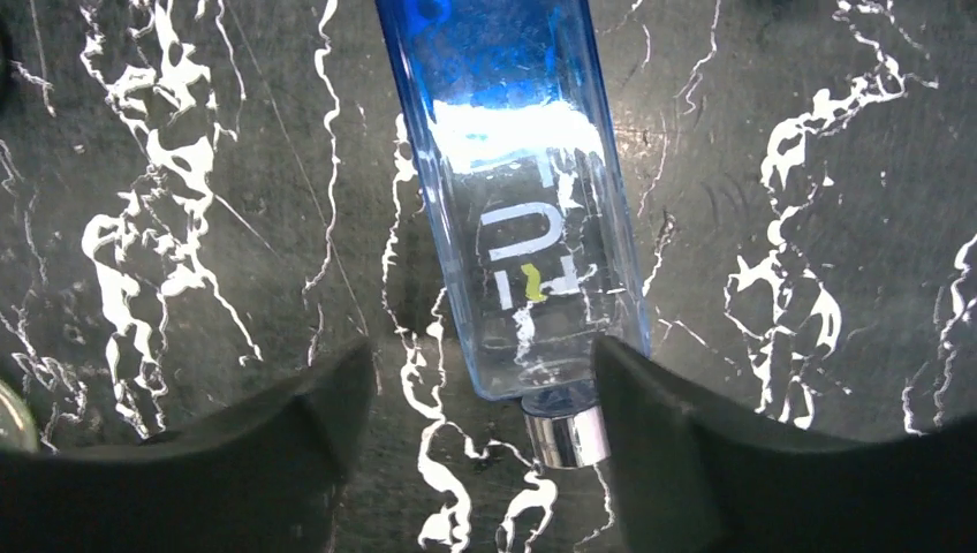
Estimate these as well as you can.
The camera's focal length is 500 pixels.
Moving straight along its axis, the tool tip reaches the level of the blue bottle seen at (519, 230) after 0.07m.
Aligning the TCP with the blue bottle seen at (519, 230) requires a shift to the right.
